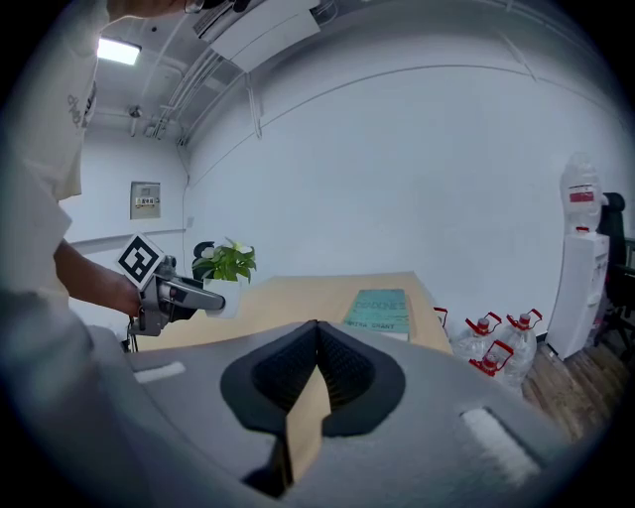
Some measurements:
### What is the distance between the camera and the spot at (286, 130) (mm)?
approximately 979 mm

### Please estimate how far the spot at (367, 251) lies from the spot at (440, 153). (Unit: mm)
approximately 701 mm

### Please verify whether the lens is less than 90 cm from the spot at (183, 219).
no

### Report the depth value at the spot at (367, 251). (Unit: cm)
approximately 85.9 cm

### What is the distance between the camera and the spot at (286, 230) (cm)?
approximately 109.3 cm

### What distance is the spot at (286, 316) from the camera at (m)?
approximately 0.506 m

